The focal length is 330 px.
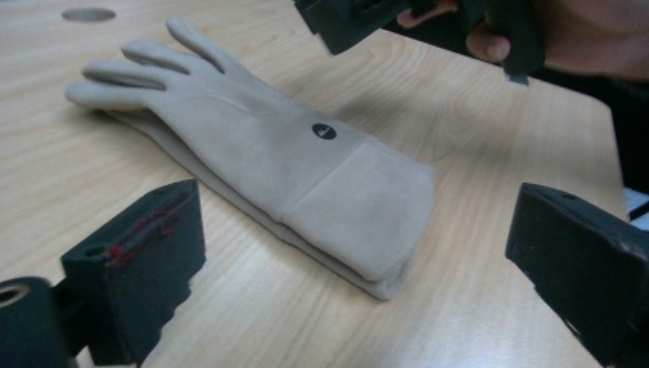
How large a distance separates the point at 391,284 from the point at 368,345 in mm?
31

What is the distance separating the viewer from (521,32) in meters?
0.187

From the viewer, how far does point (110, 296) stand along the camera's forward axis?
0.060 m

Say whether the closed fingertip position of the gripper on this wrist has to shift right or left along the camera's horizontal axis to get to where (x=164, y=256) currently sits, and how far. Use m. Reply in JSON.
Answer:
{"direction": "left", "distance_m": 0.046}

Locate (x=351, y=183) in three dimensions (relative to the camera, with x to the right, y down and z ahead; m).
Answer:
(0.014, -0.001, 0.178)

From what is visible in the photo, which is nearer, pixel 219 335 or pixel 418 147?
pixel 219 335

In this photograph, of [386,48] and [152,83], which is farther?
[386,48]

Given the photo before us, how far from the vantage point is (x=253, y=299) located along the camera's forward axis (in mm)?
143

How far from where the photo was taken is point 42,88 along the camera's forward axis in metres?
0.243

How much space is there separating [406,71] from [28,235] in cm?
32.8

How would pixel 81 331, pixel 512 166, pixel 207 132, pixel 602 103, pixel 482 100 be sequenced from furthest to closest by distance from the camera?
pixel 602 103 → pixel 482 100 → pixel 512 166 → pixel 207 132 → pixel 81 331

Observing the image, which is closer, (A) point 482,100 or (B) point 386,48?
(A) point 482,100

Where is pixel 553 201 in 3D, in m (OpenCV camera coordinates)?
(0.054, 0.004, 0.077)

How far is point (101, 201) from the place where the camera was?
0.567 ft

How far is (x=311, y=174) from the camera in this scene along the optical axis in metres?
0.178

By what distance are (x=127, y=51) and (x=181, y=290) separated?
0.685 ft

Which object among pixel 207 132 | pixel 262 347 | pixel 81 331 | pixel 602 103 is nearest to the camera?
pixel 81 331

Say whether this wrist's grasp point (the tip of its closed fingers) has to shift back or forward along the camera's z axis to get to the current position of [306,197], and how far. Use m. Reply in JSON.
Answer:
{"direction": "forward", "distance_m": 0.055}

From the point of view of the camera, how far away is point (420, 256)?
0.562ft

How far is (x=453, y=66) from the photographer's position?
37.1cm

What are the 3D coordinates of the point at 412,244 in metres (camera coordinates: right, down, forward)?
(0.042, 0.029, 0.159)

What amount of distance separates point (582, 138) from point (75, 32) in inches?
18.81

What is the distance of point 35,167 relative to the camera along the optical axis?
0.604 ft

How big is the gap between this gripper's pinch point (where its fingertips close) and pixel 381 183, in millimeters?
72

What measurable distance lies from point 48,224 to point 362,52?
31.9 cm

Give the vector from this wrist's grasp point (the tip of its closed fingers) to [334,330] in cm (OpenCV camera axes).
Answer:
(-0.6, 5.3, 2.4)

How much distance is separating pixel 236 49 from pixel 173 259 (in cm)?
30.6
